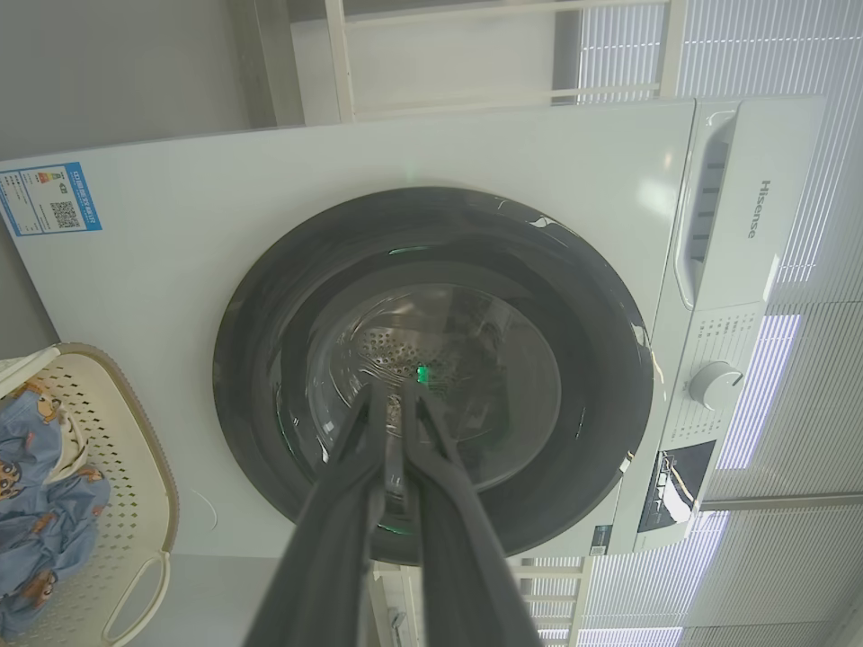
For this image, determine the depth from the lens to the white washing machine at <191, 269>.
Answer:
0.472 m
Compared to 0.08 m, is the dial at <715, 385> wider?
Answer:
no
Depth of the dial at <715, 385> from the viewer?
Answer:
0.497 m
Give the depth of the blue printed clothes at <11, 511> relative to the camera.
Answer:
0.406 m
